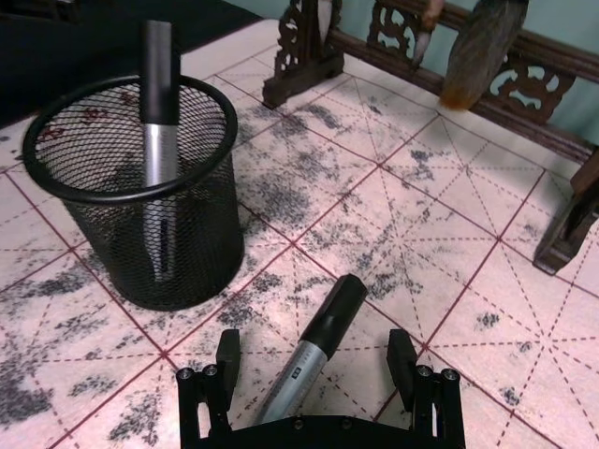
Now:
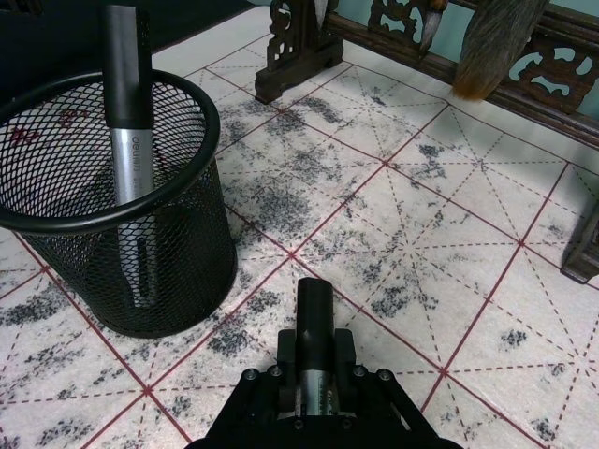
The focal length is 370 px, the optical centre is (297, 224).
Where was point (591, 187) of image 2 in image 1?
[564, 192]
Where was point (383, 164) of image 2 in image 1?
[377, 166]
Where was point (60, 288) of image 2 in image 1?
[85, 266]
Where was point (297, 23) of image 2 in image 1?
[302, 37]
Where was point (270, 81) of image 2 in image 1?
[277, 89]
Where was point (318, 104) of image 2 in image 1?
[320, 111]
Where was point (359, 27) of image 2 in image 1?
[359, 42]
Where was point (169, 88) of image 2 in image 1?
[194, 91]
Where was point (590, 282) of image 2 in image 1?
[557, 274]
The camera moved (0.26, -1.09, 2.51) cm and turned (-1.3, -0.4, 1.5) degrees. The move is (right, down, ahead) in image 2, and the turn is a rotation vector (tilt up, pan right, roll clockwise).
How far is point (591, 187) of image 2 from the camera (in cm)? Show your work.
Match in image 1: (564, 192)
Lens distortion: small
Corrected for the turn = (564, 192) rotated by (1.3, 0.4, -1.5) degrees = (568, 176)
Disparity in x = 568 - 591 = -23 px
Pixels from centre = 568 - 297 = 271 px
Depth = (focal length * move right - pixels from centre * move ahead) / disparity = (370 * 0.26 - 271 * 2.51) / (-23) = (96.2 - 680.21) / (-23) = -584.01 / (-23) = 25.4 cm
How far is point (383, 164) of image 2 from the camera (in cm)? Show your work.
Match in image 1: (377, 166)
Lens distortion: small
Corrected for the turn = (377, 166) rotated by (1.3, 0.4, -1.5) degrees = (378, 155)
Disparity in y = 155 - 164 = -9 px, too small to triangulate
Depth ≈ 26.1 cm
